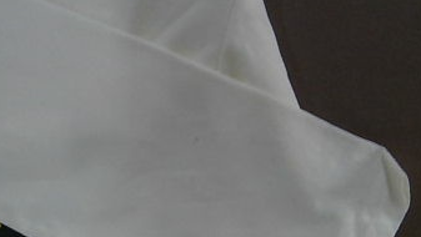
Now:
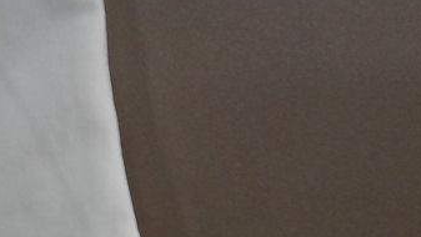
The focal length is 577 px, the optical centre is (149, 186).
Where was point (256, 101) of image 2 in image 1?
out of view
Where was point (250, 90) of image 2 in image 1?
out of view
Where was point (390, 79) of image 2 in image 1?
out of view
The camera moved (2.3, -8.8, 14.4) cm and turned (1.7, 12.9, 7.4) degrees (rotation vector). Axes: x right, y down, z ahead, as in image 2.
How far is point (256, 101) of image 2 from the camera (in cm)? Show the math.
Match in image 1: out of view, so can't triangulate
Estimated depth: about 15.7 cm
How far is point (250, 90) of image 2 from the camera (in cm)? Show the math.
Match in image 1: out of view, so can't triangulate
Estimated depth: about 15.7 cm
